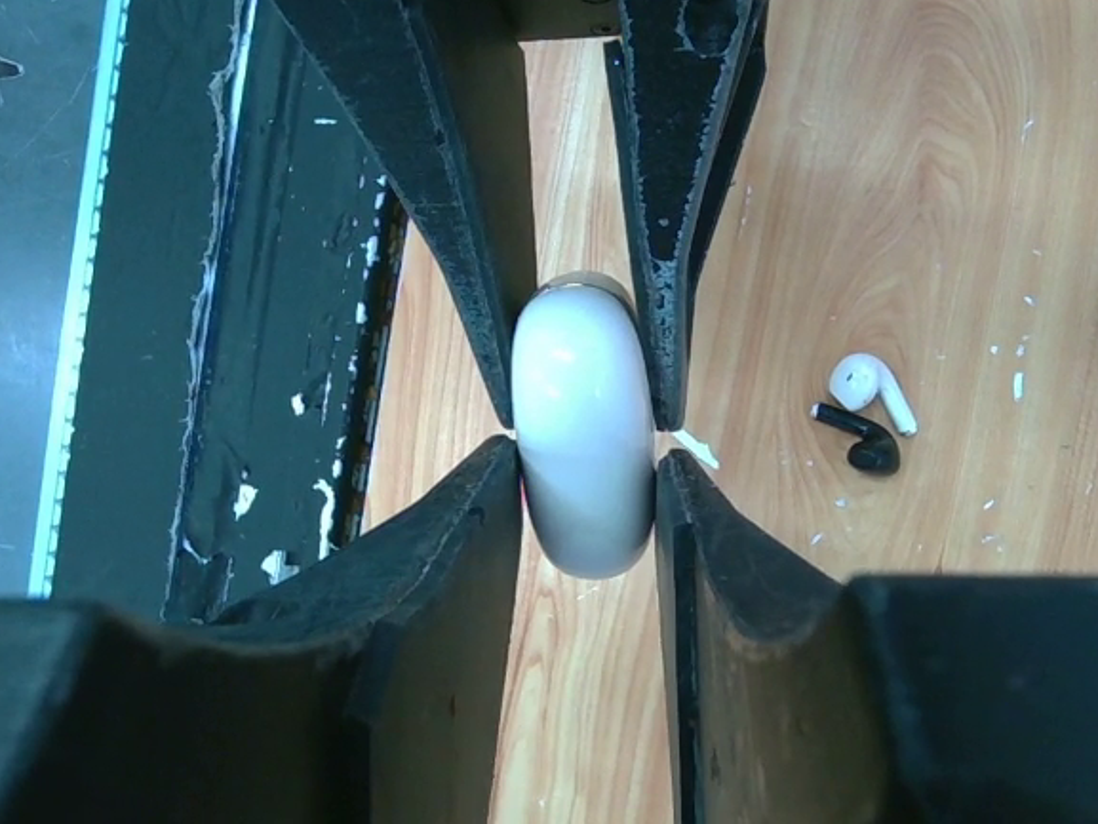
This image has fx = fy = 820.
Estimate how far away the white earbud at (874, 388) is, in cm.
26.4
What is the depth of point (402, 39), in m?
0.108
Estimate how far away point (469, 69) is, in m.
0.126
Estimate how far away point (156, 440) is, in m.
0.315
